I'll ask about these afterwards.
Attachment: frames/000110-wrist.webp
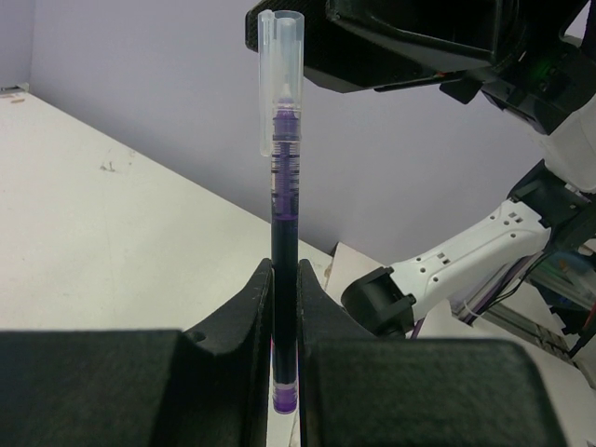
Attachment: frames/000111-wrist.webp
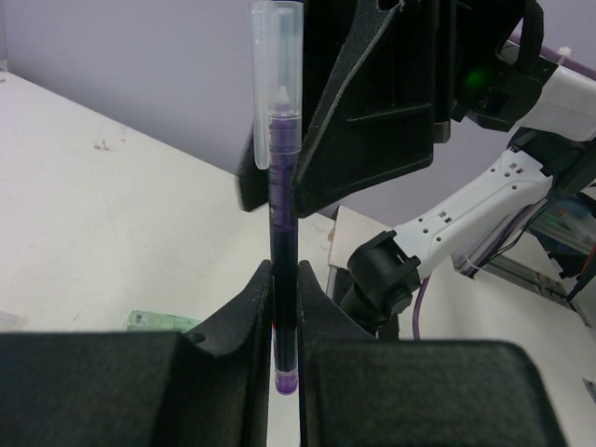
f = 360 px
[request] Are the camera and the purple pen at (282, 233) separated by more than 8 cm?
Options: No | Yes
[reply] Yes
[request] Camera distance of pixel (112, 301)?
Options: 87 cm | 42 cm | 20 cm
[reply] 42 cm
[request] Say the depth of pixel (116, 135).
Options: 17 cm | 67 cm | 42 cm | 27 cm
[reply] 67 cm
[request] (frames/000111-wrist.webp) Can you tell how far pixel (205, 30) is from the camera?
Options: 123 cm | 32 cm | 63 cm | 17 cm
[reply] 63 cm
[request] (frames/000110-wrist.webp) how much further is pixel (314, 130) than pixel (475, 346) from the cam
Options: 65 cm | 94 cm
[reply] 65 cm
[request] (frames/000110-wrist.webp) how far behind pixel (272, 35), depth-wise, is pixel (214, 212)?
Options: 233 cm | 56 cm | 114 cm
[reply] 56 cm
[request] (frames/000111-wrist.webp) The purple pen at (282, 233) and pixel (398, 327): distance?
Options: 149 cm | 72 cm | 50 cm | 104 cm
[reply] 50 cm
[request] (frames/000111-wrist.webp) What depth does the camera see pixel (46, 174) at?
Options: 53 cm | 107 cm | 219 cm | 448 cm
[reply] 53 cm
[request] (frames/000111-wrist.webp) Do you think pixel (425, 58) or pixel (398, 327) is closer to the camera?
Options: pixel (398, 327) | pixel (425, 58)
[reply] pixel (425, 58)
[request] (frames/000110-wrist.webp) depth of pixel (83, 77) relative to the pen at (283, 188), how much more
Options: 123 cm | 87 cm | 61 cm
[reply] 61 cm
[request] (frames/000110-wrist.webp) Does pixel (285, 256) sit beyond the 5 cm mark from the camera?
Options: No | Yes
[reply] Yes
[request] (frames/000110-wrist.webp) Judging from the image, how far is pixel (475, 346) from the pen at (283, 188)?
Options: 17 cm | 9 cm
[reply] 9 cm
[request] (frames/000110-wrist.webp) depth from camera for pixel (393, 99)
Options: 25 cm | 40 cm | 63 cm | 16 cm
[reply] 63 cm
